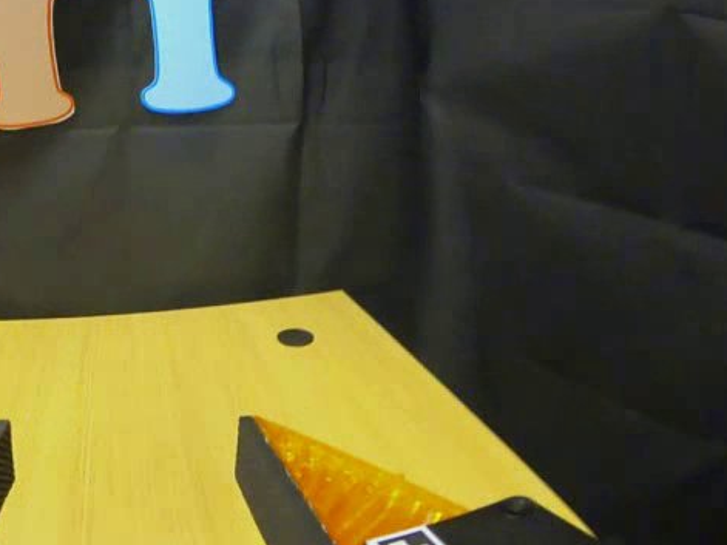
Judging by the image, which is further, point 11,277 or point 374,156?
point 374,156

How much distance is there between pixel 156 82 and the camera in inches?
26.09

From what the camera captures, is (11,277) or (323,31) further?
(323,31)

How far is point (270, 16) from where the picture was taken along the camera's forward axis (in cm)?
73.6

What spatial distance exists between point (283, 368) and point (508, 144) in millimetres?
547

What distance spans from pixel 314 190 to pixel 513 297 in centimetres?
40.4

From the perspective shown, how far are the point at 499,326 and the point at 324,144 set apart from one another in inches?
18.33

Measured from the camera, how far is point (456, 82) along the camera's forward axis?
2.840ft

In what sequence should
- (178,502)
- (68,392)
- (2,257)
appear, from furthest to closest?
(2,257) → (68,392) → (178,502)

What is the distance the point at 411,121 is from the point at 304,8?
0.30 meters

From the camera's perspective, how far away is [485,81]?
2.698 ft

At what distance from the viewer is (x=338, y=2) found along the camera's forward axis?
0.80 metres

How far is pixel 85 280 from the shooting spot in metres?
0.69

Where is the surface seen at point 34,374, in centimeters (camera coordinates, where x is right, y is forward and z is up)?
(-37.2, 49.2, -14.5)

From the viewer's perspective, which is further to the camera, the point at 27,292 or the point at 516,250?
the point at 516,250

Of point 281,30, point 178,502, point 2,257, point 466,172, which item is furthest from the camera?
point 466,172

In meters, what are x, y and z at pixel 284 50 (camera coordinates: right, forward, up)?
(-0.098, 0.762, 0.409)

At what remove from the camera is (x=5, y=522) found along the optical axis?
0.941 ft

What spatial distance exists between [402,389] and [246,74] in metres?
0.57

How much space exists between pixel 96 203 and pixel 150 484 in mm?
488

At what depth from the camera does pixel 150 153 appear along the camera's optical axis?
686 mm

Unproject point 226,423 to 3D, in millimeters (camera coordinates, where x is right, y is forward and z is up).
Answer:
(-128, 486, -175)

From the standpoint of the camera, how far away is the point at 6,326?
22.72 inches
